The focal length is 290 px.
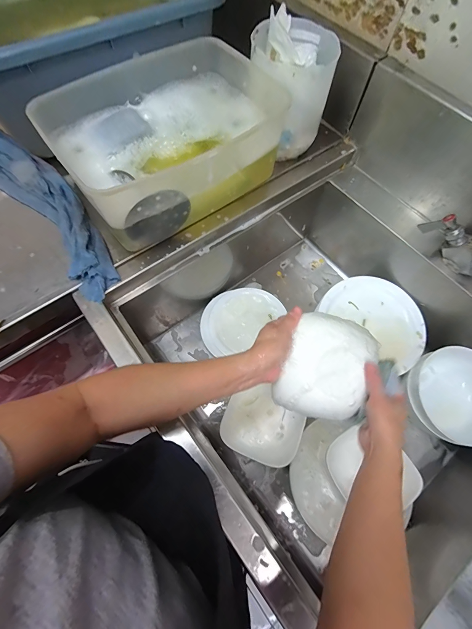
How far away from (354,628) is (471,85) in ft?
2.449

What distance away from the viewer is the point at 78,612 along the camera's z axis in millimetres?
158

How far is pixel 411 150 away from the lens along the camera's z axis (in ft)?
1.870

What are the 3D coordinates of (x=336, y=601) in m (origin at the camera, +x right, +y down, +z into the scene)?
(0.093, 0.266, 0.268)

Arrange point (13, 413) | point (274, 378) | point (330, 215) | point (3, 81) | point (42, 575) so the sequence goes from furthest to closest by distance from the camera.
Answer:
point (330, 215), point (3, 81), point (274, 378), point (13, 413), point (42, 575)

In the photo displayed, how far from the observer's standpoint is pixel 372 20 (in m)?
0.545

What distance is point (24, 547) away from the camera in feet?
0.561

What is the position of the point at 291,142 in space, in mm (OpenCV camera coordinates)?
(112, -345, 578)

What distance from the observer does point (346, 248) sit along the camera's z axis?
31.38 inches

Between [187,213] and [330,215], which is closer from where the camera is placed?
[187,213]

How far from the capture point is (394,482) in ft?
1.081

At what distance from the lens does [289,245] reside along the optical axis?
80.9 centimetres

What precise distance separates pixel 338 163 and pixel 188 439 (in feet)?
2.094

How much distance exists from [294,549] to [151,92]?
0.885 meters

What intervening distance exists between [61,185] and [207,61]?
1.213ft

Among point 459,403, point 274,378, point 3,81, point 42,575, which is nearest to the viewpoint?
point 42,575

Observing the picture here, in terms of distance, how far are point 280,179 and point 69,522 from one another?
0.629 meters

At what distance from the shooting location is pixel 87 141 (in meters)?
0.503

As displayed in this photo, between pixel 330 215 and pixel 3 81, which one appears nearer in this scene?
pixel 3 81

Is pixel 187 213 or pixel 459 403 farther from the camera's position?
pixel 459 403

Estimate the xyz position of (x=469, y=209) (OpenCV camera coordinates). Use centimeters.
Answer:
(44.7, -20.2, 55.4)

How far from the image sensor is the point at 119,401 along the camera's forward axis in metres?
0.307

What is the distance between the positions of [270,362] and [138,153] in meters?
0.421
